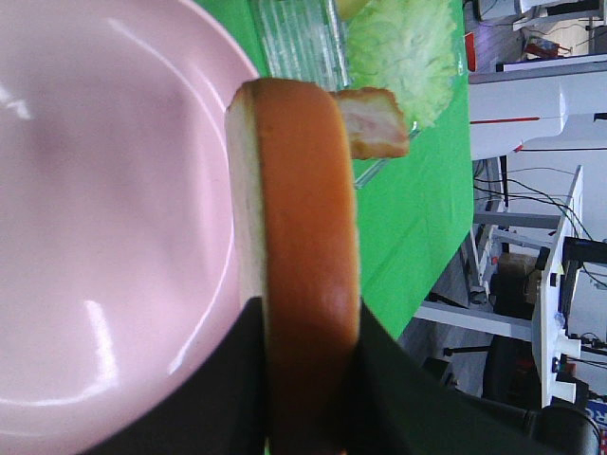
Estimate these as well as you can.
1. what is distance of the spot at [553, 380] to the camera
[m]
1.769
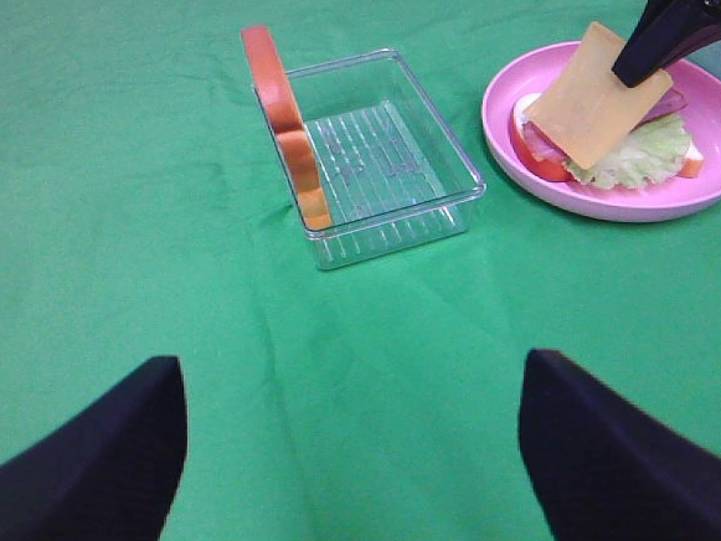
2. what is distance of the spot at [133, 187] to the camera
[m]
0.507
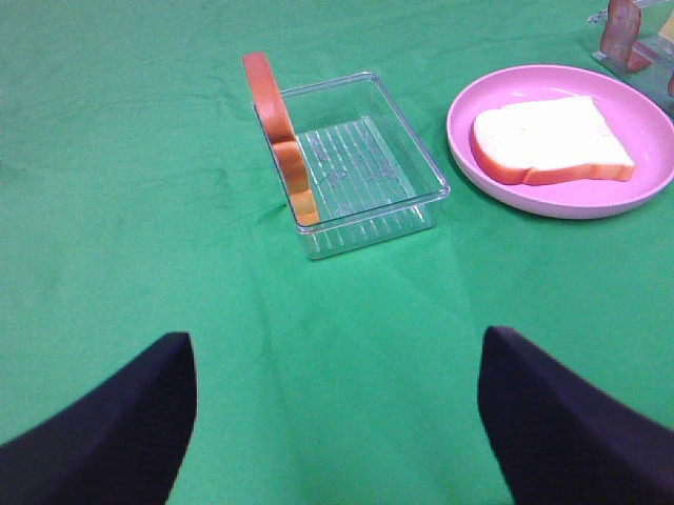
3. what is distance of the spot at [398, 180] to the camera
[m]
0.504
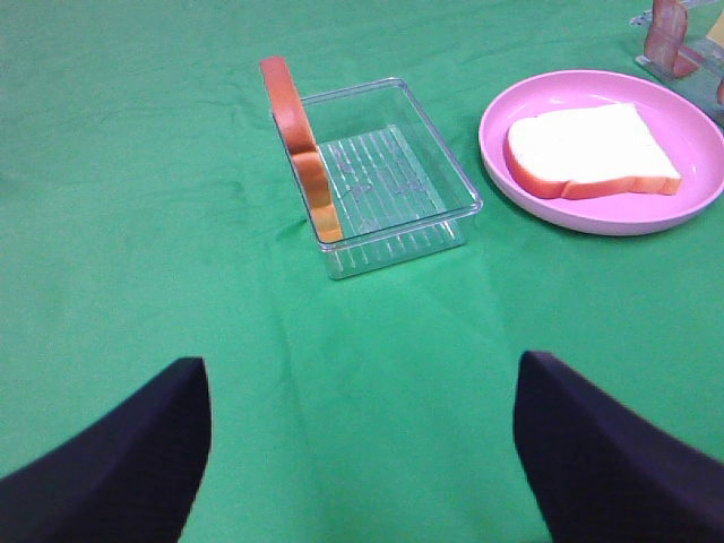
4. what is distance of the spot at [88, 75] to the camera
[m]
0.663
